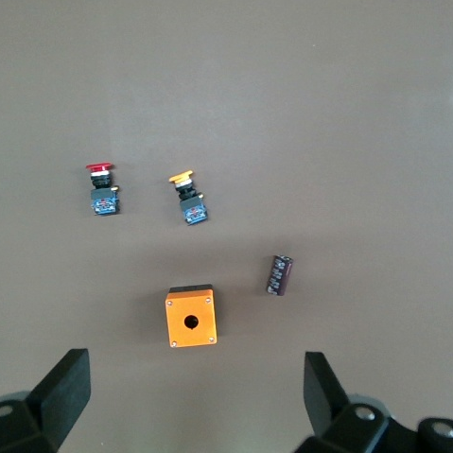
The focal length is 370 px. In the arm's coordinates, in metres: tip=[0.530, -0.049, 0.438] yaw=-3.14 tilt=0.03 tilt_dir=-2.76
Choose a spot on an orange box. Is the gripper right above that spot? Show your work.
Orange box: at (192, 319)
Spot straight below the gripper: (208, 235)
Gap right in the image ≈ -0.027 m
Gap up in the image ≈ -0.125 m
Image right, in the arm's axes = (cos(yaw), sin(yaw)) = (cos(-3.14), sin(-3.14)) = (-1.000, -0.002)
Image up, in the arm's axes = (-sin(yaw), cos(yaw)) = (0.002, -1.000)
Move = gap right × image right + gap up × image up = -0.027 × (-1.000, -0.002) + (-0.125) × (0.002, -1.000) = (0.027, 0.125) m
Target = tip + move = (0.530, -0.049) + (0.027, 0.125) = (0.557, 0.076) m
Distance to move = √(0.027² + 0.125²) = 0.128 m
Lined up (within 0.02 m)? 0.128 ≥ 0.02, so no
